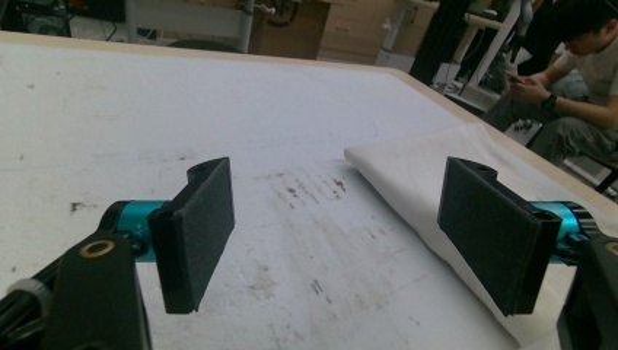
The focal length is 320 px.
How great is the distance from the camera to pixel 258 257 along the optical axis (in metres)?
0.19

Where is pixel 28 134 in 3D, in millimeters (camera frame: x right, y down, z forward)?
(-192, -27, 215)

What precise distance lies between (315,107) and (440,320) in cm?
26.4

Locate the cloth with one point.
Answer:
(429,165)

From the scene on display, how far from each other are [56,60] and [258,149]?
0.22 meters

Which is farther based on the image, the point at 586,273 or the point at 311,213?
the point at 311,213

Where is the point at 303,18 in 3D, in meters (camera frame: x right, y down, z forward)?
(-0.038, -1.118, 2.252)

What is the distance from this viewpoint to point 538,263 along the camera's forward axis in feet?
0.23

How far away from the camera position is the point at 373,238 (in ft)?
0.74

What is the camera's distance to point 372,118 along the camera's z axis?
0.40 meters

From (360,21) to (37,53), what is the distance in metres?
2.92

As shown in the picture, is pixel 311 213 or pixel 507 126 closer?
pixel 311 213

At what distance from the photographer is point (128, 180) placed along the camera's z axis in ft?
0.68

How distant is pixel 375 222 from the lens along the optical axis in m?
0.24

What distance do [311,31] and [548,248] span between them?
8.297 ft

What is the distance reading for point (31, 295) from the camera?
0.06 metres

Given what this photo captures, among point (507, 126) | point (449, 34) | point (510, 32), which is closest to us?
point (449, 34)

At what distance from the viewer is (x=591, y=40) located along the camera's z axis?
1.28 metres

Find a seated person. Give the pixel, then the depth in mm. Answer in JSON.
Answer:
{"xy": [576, 72], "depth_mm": 1517}
